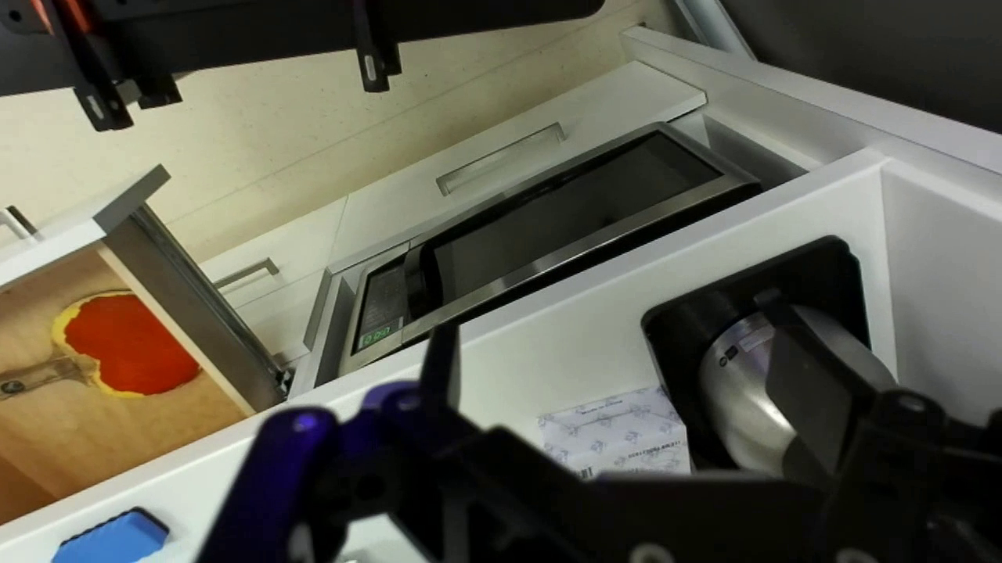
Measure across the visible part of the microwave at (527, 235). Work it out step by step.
Actual span ≈ 54.9 cm
Edges: (350, 313), (716, 154)
Span in pixels = √((716 - 350)² + (313 - 154)²) = 399 px
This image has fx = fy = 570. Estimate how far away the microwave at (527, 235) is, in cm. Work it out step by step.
Depth = focal length × actual span / span in pixels = 570 × 54.9 / 399 = 78.4 cm
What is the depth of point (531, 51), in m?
1.314
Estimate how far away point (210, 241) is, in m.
1.422
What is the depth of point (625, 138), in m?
0.887
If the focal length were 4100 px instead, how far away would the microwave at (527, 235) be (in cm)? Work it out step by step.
Depth = focal length × actual span / span in pixels = 4100 × 54.9 / 399 = 564.1 cm
